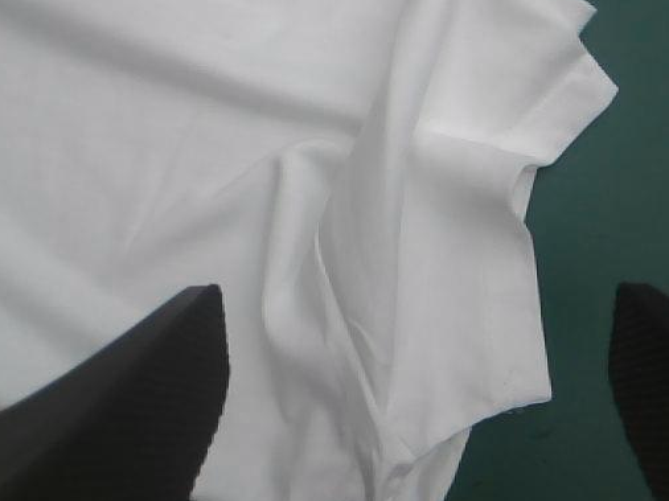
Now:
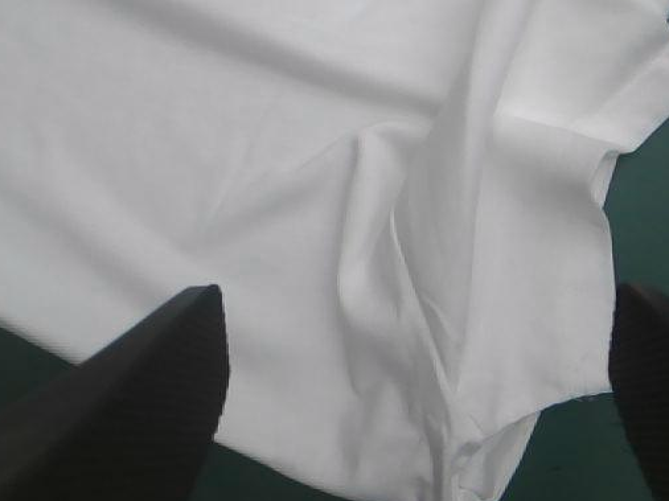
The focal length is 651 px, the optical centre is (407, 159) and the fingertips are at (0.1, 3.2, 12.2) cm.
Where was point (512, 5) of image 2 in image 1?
[428, 24]
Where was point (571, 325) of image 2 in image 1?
[499, 339]
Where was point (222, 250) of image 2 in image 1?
[140, 280]
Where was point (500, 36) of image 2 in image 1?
[417, 54]
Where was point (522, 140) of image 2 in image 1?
[443, 156]
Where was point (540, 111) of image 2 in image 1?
[460, 127]
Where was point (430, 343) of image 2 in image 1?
[358, 365]
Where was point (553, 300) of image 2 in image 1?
[480, 315]
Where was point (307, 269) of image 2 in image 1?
[230, 294]
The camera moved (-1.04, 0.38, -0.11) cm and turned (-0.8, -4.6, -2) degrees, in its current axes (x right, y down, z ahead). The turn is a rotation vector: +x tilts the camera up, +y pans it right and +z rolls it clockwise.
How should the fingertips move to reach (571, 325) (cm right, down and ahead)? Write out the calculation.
Same point in image 1: (499, 339)
Lens distortion: small
Corrected for the turn = (499, 339) rotated by (0.8, 4.6, 2) degrees = (546, 336)
Parallax in x = 546 - 571 = -25 px
Pixels from centre = 546 - 407 = 139 px
Depth = (focal length × move right - pixels from centre × move ahead) / parallax = (651 × (-1.04) - 139 × (-0.11)) / (-25) = (-677.04 - (-15.29)) / (-25) = -661.75 / (-25) = 26.5 cm
Right of the camera = (x - centre x) × depth / focal length = (571 - 407) × 26.5 / 651 = 6.7 cm
Down from the camera = (y - centre y) × depth / focal length = (325 - 159) × 26.5 / 651 = 6.8 cm
From the fingertips = (right, down, depth) - fingertips = (6.7, 6.8, 26.5) - (0.1, 3.2, 12.2) = (6.6, 3.6, 14.3) cm
If I closed now, would that point be between the fingertips? no
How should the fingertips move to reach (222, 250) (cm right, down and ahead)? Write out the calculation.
Same point in image 1: (140, 280)
Lens distortion: small, but the point shifts too little to triangulate reliably
Depth by eye ≈ 29.5 cm
Right of the camera = (x - centre x) × depth / focal length = (222 - 407) × 29.5 / 651 = -8.4 cm
Down from the camera = (y - centre y) × depth / focal length = (250 - 159) × 29.5 / 651 = 4.1 cm
From the fingertips = (right, down, depth) - fingertips = (-8.4, 4.1, 29.5) - (0.1, 3.2, 12.2) = (-8.5, 0.9, 17.3) cm
If I closed now, would that point be between the fingertips? no
